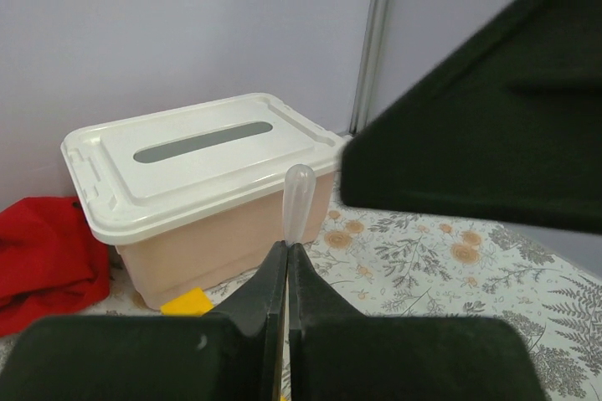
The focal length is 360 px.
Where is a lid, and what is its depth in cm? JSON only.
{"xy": [168, 167], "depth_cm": 37.1}
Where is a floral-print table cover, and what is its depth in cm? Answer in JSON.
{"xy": [409, 264], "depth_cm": 49.3}
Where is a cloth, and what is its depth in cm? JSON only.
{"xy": [25, 264], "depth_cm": 39.0}
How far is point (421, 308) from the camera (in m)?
0.435
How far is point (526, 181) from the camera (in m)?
0.063
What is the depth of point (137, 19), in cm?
45.9
